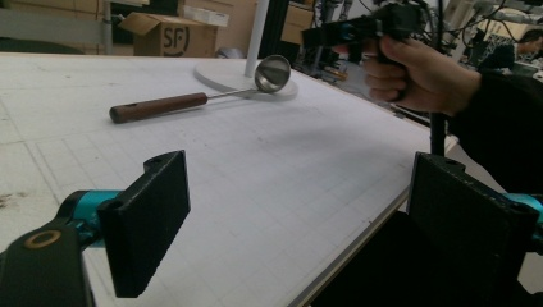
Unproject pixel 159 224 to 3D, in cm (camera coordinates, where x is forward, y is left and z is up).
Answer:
(8.2, 3.3, -2.1)

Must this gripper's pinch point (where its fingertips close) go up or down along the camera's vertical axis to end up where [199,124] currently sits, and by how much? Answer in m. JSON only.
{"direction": "up", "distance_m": 0.044}

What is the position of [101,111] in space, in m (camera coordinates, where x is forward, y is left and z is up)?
(0.321, 0.197, 0.049)

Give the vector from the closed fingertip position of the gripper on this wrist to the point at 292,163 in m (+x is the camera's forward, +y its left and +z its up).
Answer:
(0.205, -0.014, -0.003)

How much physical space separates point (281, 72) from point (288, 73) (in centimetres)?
1.6

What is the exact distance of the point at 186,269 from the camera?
0.172 m

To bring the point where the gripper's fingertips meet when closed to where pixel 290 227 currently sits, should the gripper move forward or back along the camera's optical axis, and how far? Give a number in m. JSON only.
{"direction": "forward", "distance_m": 0.113}

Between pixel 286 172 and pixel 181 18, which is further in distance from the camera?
pixel 181 18

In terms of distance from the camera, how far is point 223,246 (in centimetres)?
19.4

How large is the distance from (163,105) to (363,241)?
26.9 cm

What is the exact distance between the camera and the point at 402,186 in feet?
1.087

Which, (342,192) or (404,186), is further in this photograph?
(404,186)

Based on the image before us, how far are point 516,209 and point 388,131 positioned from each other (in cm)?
47.4

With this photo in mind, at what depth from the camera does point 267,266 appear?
18.8 centimetres

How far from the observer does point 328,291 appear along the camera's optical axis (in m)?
0.206

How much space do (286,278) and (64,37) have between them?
207.3 centimetres

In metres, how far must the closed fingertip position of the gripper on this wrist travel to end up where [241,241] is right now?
0.110

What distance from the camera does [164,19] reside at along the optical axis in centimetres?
173.3

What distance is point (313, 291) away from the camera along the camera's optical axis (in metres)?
0.187

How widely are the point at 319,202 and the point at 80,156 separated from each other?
21.9 cm

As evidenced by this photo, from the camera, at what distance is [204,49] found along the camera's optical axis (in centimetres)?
201.3

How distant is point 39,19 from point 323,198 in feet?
6.542

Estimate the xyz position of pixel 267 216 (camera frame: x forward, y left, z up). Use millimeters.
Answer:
(231, 4, -52)

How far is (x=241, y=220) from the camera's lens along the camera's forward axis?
22.0 centimetres

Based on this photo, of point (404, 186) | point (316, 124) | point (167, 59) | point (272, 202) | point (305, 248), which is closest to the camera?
point (305, 248)

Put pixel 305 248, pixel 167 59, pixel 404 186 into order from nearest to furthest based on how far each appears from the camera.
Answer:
pixel 305 248, pixel 404 186, pixel 167 59
